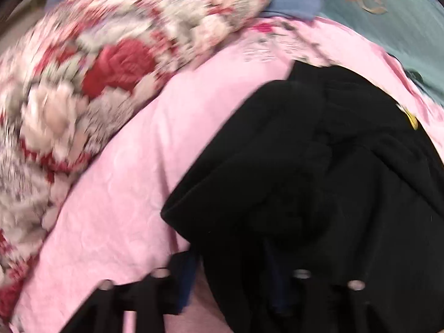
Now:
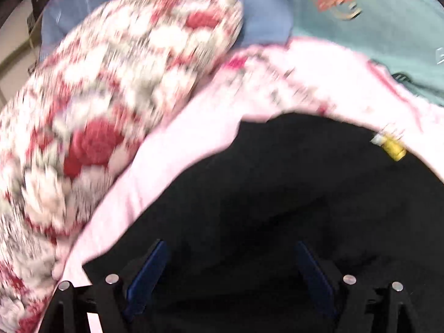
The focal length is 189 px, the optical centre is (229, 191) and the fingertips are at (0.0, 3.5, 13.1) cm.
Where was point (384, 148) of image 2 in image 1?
[406, 114]
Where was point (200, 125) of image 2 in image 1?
[237, 68]
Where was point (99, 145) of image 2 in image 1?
[131, 65]
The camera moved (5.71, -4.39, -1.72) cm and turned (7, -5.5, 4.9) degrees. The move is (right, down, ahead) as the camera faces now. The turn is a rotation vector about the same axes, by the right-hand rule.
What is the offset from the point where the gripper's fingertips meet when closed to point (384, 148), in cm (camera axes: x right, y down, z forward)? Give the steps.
In image 1: (406, 114)
Lens distortion: too large to triangulate
Depth ~ 16.7 cm
Right of the camera ~ 18.7 cm
Down from the camera ~ -5.2 cm
Offset = (right, down, depth) - fingertips = (18.7, -5.2, 16.7) - (0.0, 3.5, 13.1) = (18.7, -8.7, 3.6) cm
Between the fingers? no
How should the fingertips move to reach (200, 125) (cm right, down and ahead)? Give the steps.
In image 1: (237, 68)
Lens distortion: large, but it has little effect on this depth
With the camera's turn undone = (237, 68) rotated by (-7, 5.5, -4.9) degrees = (245, 97)
Parallax in x = 245 - 200 = 45 px
Pixels from centre = 245 - 229 = 16 px
Depth = (focal length * move right - pixels from centre * move ahead) / parallax = (189 * 5.71 - 16 * (-1.72)) / 45 = (1079.19 - (-27.52)) / 45 = 1106.71 / 45 = 24.6 cm
Right of the camera ~ -4.0 cm
Down from the camera ~ -9.0 cm
Offset = (right, down, depth) - fingertips = (-4.0, -9.0, 24.6) - (0.0, 3.5, 13.1) = (-4.0, -12.5, 11.5) cm
Between the fingers? no
